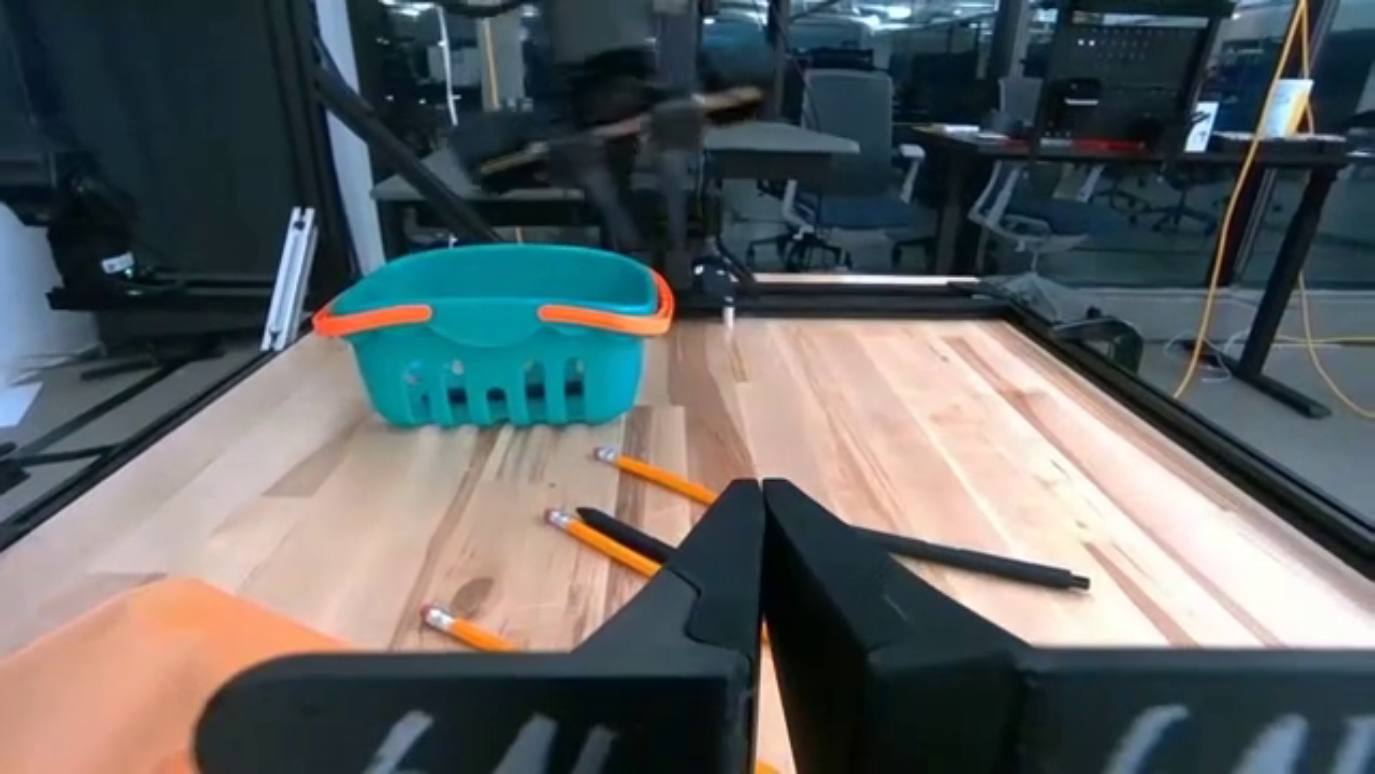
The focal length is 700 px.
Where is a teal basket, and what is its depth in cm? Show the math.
Pixel: (495, 332)
Opposite edges: (334, 335), (645, 335)
Span in pixels = 645 - 334 = 311 px
Physical span ≈ 20.0 cm
Distance = focal length · physical span / span in pixels = 700 · 20.0 / 311 = 45.0 cm
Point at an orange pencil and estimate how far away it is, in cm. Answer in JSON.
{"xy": [628, 463], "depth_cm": 45.8}
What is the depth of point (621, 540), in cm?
38.6
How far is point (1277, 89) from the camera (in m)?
2.294
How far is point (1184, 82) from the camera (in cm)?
205.6
